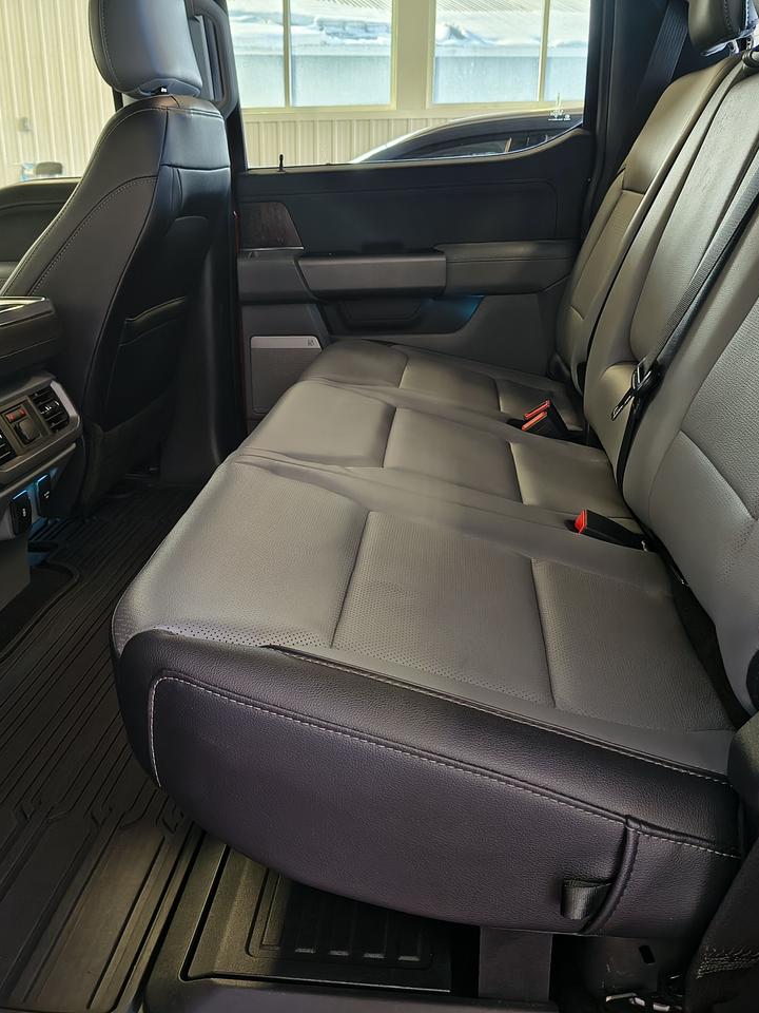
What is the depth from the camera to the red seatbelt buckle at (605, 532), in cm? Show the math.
Opposite edges: (573, 520), (647, 544)
True span across the view ≈ 10.2 cm
Apparent span = √((647 - 573)² + (544 - 520)²) = 78 px
Focal length ≈ 930 px
Distance from the camera = focal length · true span / apparent span = 930 · 10.2 / 78 = 121.6 cm
